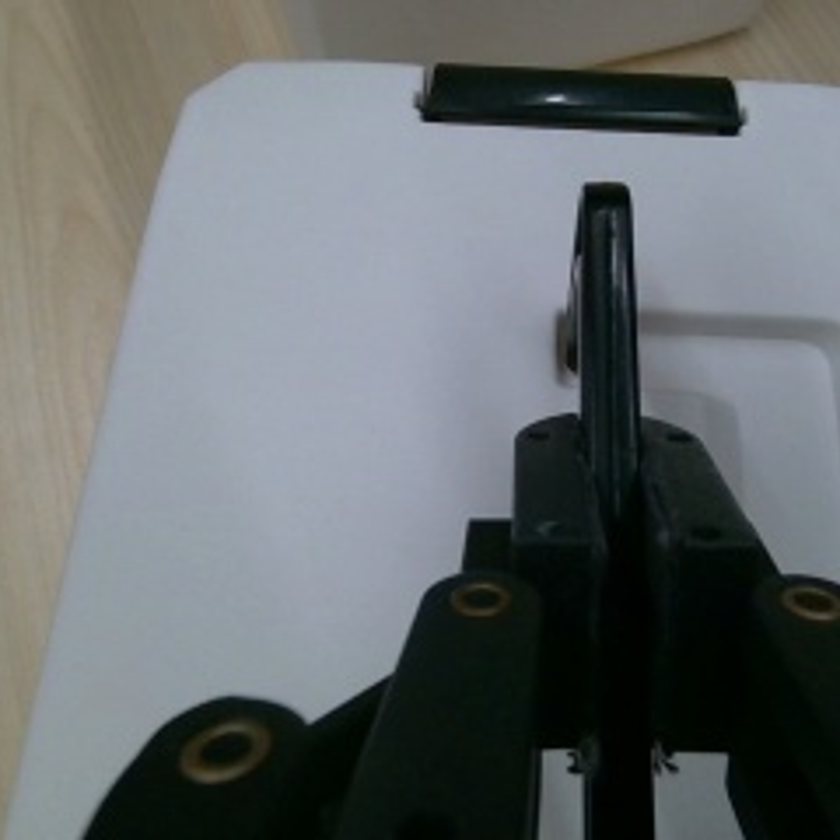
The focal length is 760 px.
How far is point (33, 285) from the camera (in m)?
0.221
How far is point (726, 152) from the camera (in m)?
0.165
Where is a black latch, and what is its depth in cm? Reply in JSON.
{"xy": [579, 92], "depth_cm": 16.3}
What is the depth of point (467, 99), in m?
0.161
